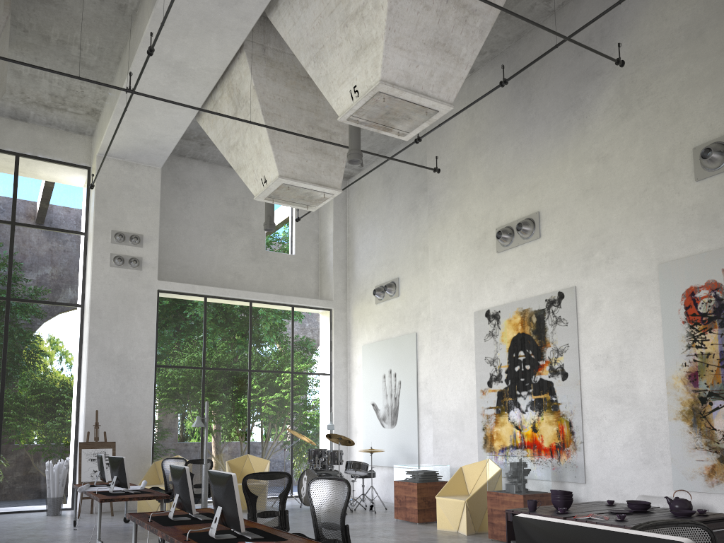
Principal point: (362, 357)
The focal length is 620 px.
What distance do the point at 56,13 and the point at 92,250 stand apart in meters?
4.76

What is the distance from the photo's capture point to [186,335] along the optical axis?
32.6 meters

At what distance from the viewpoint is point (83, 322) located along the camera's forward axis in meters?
14.6

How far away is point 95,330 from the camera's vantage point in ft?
44.0

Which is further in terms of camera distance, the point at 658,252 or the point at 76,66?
the point at 76,66

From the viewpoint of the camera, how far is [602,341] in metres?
9.19

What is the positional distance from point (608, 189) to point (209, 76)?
6.97 meters

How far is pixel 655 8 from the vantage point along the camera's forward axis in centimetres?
875

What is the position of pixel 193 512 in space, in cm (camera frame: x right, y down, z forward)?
(-167, 153, 616)

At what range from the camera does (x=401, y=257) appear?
1470cm

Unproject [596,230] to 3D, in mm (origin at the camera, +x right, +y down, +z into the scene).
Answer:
(3546, -1933, 9396)

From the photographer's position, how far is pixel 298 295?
16.9 m

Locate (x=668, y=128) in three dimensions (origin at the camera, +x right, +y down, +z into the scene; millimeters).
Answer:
(4181, -3132, 8472)

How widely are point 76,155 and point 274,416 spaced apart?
20805 mm

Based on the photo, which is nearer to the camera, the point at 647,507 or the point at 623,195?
the point at 647,507

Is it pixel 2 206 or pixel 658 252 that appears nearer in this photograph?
pixel 658 252

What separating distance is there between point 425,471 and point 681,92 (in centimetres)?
2056

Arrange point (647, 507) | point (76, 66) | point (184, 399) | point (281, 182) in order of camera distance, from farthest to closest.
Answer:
point (184, 399), point (76, 66), point (281, 182), point (647, 507)

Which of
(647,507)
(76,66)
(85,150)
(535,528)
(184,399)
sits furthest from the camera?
(184,399)

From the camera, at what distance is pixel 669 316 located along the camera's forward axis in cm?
827

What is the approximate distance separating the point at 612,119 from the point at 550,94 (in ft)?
4.90

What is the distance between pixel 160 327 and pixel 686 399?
29835 millimetres

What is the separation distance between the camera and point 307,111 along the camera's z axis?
1067 centimetres
